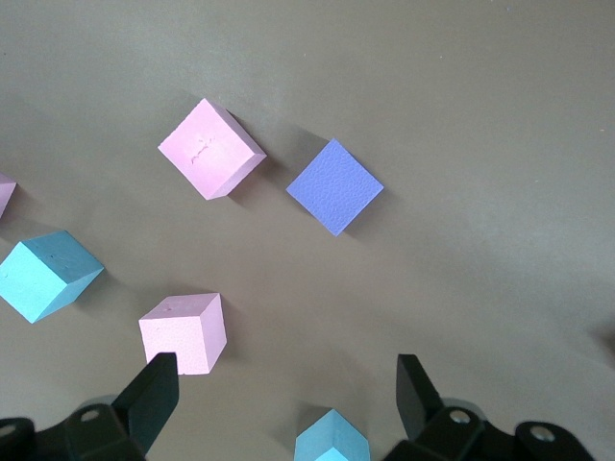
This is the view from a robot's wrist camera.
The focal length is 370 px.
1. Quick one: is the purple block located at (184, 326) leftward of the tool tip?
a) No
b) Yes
b
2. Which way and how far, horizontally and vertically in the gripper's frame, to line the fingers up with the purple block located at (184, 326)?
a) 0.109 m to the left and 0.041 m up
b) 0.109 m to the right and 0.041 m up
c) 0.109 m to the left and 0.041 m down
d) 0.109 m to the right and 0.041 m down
c
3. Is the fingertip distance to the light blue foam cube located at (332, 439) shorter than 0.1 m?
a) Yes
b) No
b
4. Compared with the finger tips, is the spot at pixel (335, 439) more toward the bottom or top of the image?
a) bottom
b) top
a
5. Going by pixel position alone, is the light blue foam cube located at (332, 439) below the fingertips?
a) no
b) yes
b
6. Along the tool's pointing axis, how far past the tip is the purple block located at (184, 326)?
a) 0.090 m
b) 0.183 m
b
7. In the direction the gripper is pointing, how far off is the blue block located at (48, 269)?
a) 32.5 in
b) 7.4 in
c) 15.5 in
b
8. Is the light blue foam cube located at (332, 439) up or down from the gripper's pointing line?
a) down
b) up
a
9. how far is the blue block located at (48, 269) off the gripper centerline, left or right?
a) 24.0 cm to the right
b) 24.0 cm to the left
b
